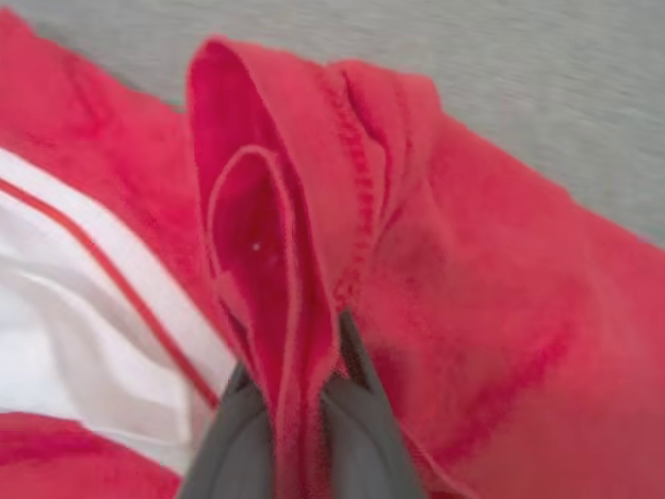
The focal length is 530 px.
Operator: how far is the spot at 96,350 from the spot at 393,279 in real life
Answer in cm.
Robot: 8.2 cm
Operator: What's the straight distance from the spot at 17,239 over to the spot at 432,437? Answer in cm.
Robot: 13.2 cm
Operator: Find the depth of the spot at 96,350. Answer in cm.
Robot: 13.5 cm
Operator: Checking: how far is the spot at 393,279 from my camera right now? Answer in cm.
Robot: 15.2 cm
